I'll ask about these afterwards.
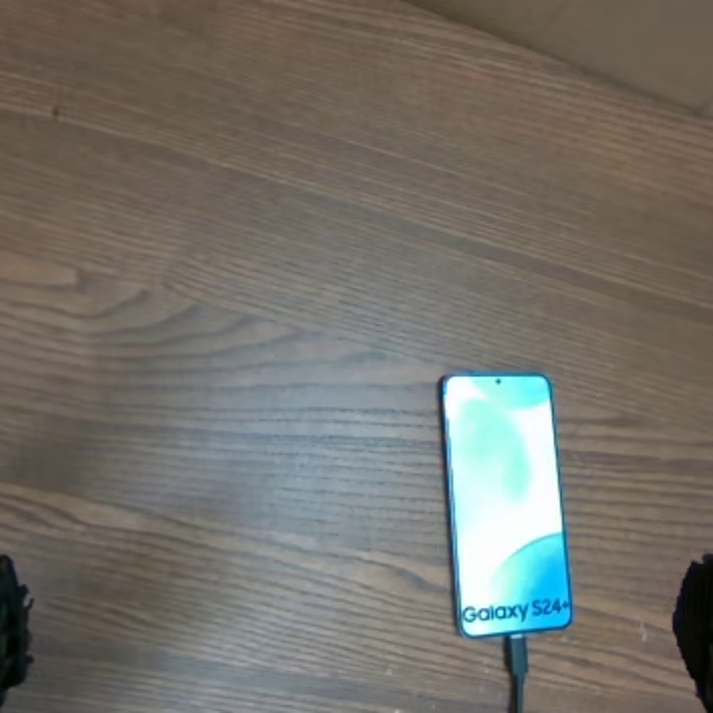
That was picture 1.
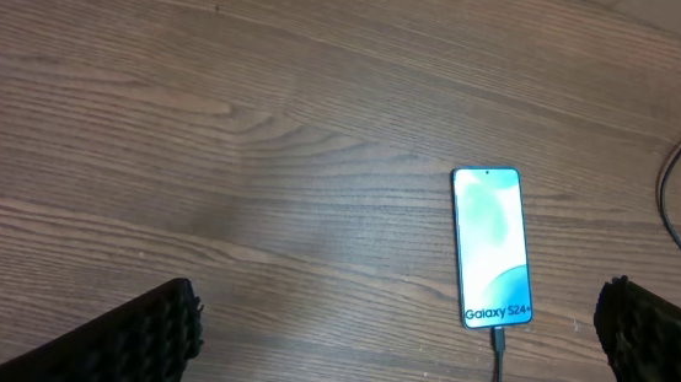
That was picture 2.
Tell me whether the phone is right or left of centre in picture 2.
right
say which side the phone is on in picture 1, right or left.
right
